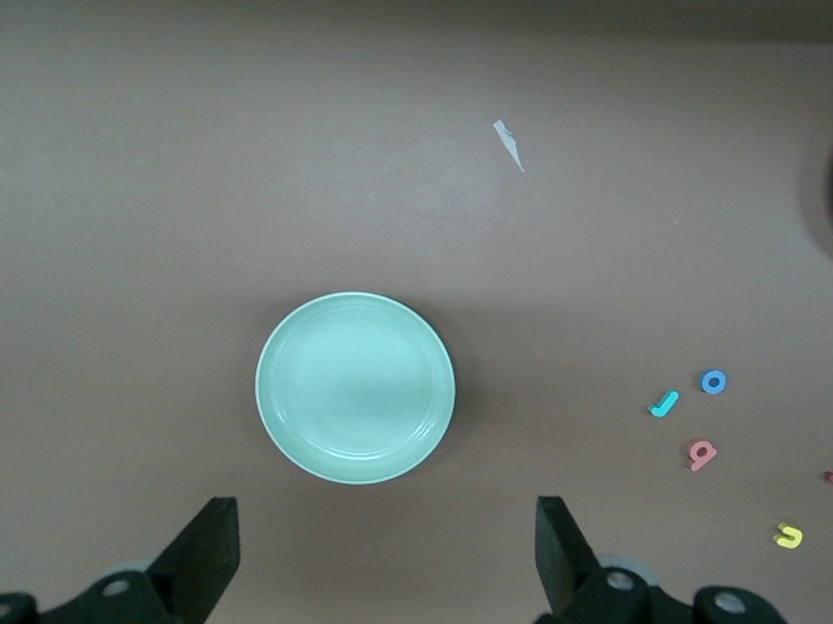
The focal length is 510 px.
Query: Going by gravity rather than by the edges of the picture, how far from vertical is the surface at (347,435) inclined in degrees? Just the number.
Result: 89
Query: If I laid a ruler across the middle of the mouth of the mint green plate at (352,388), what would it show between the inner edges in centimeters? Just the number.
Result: 18.6
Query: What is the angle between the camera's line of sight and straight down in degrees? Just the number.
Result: 8
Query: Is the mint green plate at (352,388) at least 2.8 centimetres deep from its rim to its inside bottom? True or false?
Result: False
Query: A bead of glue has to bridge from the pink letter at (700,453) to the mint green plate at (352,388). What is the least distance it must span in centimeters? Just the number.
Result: 25.8
